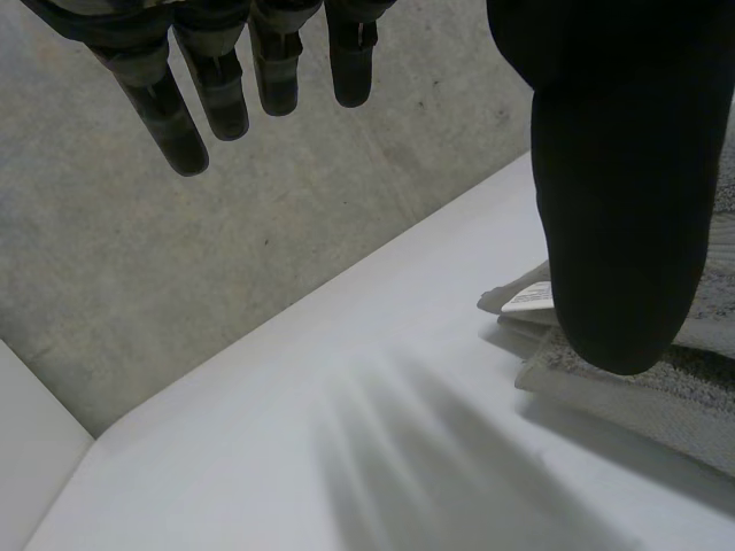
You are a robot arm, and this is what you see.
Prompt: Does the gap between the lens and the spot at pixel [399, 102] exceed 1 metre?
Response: No

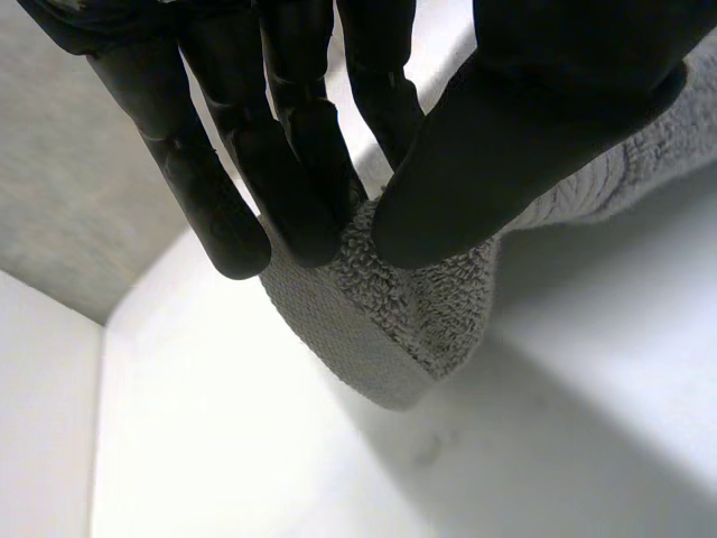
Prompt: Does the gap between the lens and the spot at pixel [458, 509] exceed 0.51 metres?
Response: No

